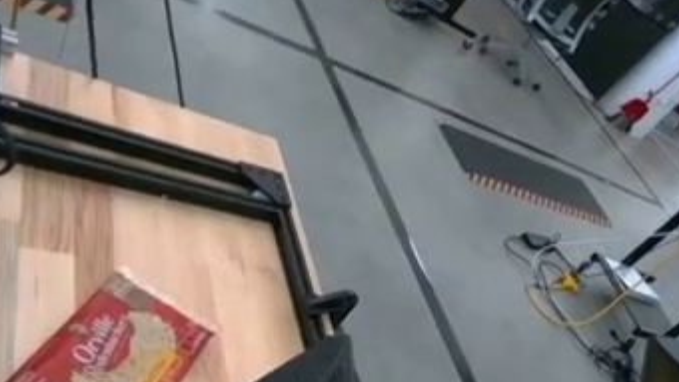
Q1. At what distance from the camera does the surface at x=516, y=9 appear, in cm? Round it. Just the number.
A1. 563

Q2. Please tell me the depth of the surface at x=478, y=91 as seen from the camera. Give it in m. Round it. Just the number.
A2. 4.68

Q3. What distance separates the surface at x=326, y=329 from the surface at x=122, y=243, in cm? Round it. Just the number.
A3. 22

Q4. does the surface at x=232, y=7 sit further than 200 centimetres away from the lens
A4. yes

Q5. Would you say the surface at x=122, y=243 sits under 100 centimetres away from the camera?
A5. yes

